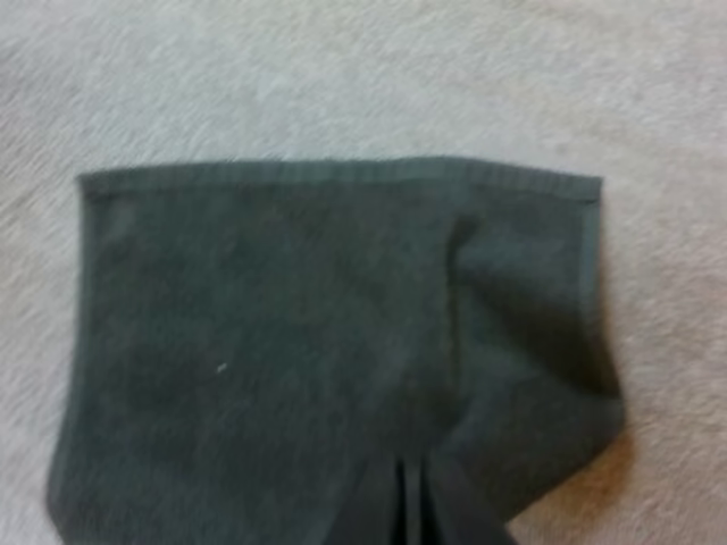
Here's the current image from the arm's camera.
1. Point to any cloth.
(285, 342)
2. So how far away from us is the point at (490, 319) in this picture?
11.8 inches
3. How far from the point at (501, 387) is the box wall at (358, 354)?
I can't tell, because I don't see any box wall.
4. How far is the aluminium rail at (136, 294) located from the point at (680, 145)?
The camera can't see the aluminium rail from here.
